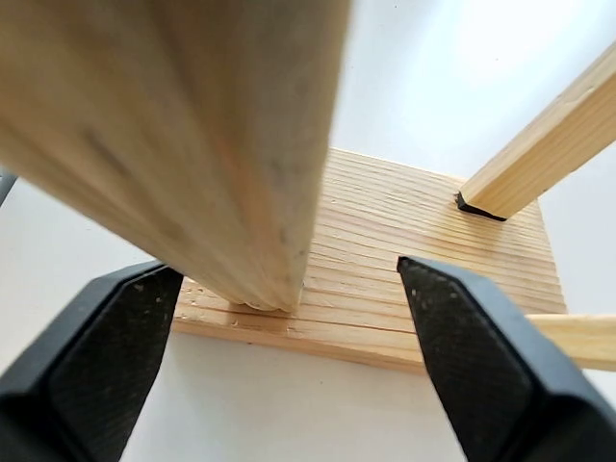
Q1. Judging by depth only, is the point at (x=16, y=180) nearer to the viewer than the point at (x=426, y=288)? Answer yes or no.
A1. No

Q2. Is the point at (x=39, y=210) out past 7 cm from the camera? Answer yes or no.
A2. Yes

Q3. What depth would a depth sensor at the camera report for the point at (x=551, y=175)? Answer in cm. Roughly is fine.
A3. 16 cm

